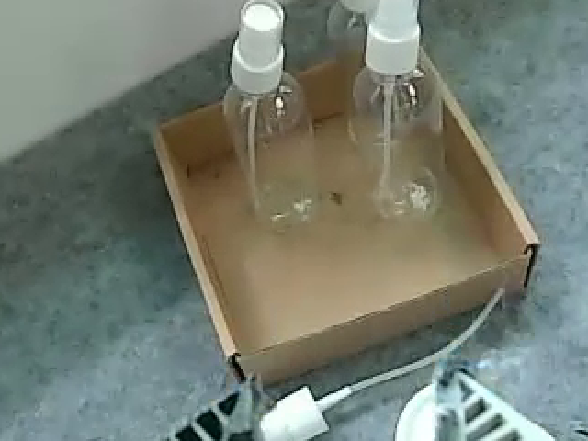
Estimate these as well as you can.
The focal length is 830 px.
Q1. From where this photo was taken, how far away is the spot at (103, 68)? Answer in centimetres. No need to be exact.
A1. About 53 centimetres.

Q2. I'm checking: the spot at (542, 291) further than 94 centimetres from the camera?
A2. No.

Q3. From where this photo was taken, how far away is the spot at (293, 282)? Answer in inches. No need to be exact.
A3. About 16 inches.

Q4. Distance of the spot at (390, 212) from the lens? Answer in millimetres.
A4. About 421 millimetres.

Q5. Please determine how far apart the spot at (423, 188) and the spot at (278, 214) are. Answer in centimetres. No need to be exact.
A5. About 7 centimetres.

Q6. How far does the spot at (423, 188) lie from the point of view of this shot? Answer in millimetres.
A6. About 412 millimetres.

